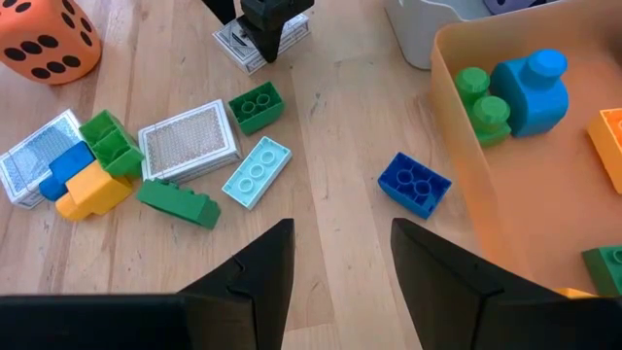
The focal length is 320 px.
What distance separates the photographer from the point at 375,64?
327 mm

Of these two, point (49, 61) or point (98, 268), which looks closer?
point (98, 268)

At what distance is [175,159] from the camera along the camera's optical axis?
290 mm

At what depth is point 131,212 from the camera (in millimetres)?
295

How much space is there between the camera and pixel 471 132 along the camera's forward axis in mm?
210

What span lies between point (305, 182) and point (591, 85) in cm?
27.1

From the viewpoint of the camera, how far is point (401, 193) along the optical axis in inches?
9.51

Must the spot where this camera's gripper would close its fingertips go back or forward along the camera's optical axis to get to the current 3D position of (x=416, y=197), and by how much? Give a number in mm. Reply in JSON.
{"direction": "forward", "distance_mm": 131}

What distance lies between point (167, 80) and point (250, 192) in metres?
0.189

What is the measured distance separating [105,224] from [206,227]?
4.28 inches

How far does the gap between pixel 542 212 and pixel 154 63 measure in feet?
1.397

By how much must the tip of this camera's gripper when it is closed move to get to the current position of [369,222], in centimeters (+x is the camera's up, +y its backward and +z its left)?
(-1.9, -15.1, -3.7)

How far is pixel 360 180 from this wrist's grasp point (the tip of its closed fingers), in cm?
17.1

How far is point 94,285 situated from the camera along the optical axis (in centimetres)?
27.0

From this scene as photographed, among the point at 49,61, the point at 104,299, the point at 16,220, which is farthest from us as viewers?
the point at 49,61

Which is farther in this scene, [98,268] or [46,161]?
[46,161]

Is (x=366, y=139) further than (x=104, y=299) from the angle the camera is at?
Yes

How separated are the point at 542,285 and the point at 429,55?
0.694 feet

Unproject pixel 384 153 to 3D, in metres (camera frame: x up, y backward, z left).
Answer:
(0.021, -0.283, -0.065)

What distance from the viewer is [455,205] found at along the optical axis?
25.5 centimetres

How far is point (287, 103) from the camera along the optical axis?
12.66 inches

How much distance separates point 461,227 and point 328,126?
5.76 inches

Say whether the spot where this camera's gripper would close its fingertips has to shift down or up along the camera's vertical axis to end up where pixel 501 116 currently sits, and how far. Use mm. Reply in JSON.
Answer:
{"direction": "up", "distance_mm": 65}

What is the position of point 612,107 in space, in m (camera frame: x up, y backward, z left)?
(0.059, -0.267, -0.259)

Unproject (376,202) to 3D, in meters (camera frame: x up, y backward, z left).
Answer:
(-0.022, -0.266, -0.054)

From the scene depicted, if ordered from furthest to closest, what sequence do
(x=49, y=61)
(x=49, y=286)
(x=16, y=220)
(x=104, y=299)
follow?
(x=49, y=61) > (x=16, y=220) > (x=49, y=286) > (x=104, y=299)

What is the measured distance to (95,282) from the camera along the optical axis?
271mm
